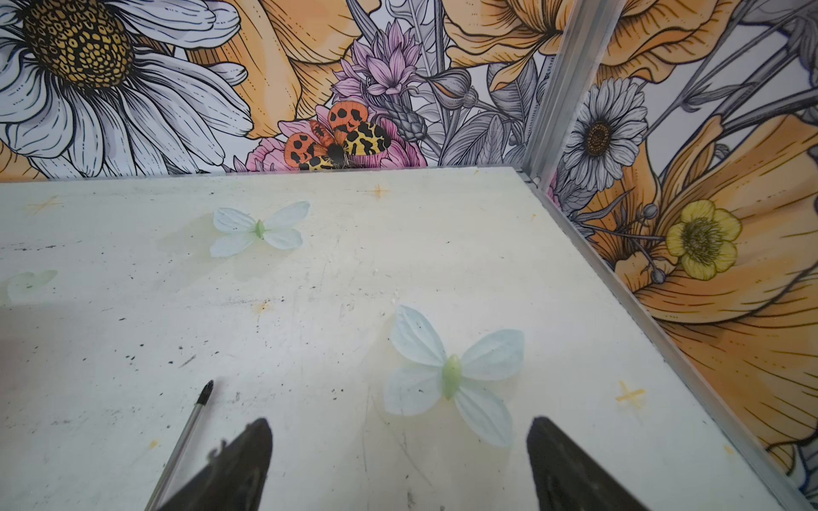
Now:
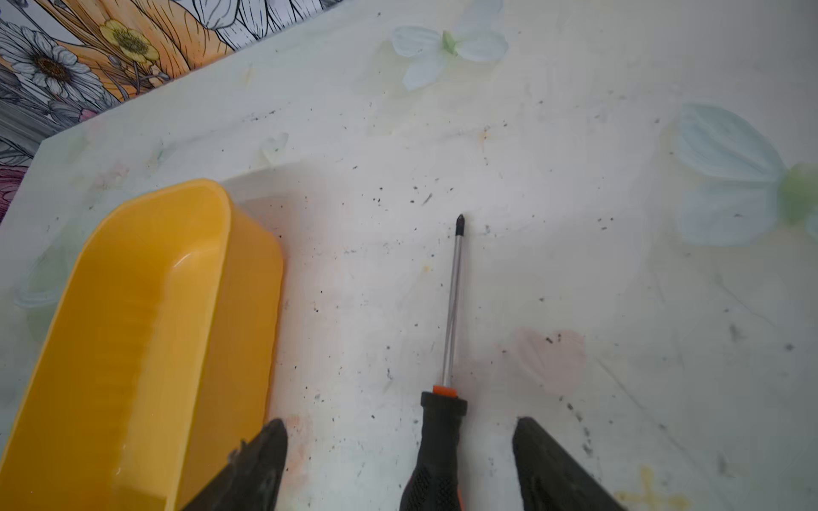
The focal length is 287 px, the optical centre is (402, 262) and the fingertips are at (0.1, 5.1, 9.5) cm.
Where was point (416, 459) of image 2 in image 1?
out of view
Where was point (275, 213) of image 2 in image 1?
out of view
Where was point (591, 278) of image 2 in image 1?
[314, 450]
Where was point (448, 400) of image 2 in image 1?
out of view
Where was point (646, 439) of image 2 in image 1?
out of view
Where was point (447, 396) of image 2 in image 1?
out of view
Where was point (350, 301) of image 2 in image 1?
[23, 497]
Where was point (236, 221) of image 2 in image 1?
out of view
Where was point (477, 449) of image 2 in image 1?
out of view
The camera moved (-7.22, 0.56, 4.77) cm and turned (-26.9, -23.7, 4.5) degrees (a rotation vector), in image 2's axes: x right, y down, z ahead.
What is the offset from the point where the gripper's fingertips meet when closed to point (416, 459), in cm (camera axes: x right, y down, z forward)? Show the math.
Same point in image 1: out of view, so can't triangulate
Estimated depth ≈ 16.0 cm
Right of the camera ≈ 0.8 cm
Down from the camera ≈ 10.2 cm
From the fingertips = (right, down, depth) - fingertips = (0.8, 10.2, 16.0) - (0.1, 5.1, 9.5) = (0.7, 5.1, 6.5) cm
Between the fingers? no
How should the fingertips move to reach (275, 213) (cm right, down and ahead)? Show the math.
Same point in image 1: out of view, so can't triangulate
Estimated depth ≈ 26.0 cm
Right of the camera ≈ -11.5 cm
Down from the camera ≈ -4.2 cm
From the fingertips = (right, down, depth) - fingertips = (-11.5, -4.2, 26.0) - (0.1, 5.1, 9.5) = (-11.6, -9.3, 16.5) cm
Between the fingers? no
